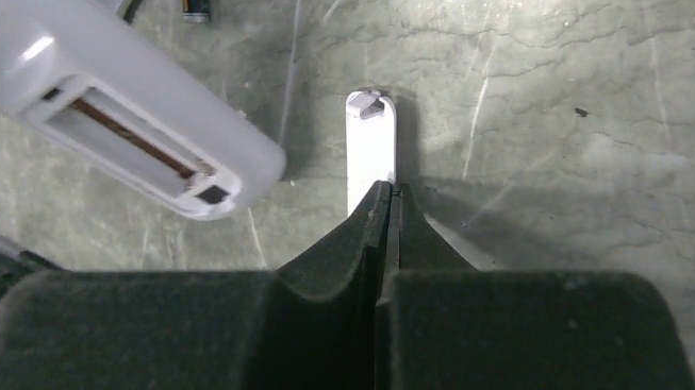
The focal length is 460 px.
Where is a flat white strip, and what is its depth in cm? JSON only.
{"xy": [369, 146], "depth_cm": 15.4}
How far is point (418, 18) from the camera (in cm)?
13.7
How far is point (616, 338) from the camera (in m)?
0.03
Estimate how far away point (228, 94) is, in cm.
19.6
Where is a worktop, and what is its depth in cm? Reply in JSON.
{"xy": [610, 94], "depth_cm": 11.2}
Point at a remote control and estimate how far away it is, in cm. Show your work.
Location: (110, 98)
Endpoints: (36, 130), (122, 22)
Span in pixels = √((122 - 36)² + (130 - 22)²) = 138 px
True span ≈ 4.0 cm
Distance = focal length · true span / span in pixels = 460 · 4.0 / 138 = 13.3 cm
